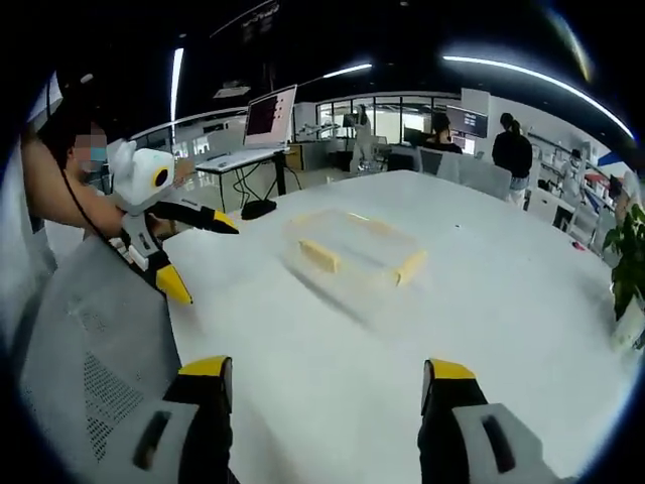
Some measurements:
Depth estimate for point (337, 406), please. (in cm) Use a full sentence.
From where the picture was taken, point (337, 406) is about 15.7 centimeters away.
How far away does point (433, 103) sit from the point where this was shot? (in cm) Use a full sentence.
Along the camera's viewing axis, point (433, 103) is 369.0 centimeters out.
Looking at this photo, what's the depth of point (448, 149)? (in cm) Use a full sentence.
Seen from the camera, point (448, 149) lies at a depth of 149.2 centimeters.
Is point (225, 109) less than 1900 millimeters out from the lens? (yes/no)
no
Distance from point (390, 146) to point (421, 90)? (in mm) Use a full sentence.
In the real scene, point (421, 90) and point (390, 146) are separated by 2097 millimeters, point to point.
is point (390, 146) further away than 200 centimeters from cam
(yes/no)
yes
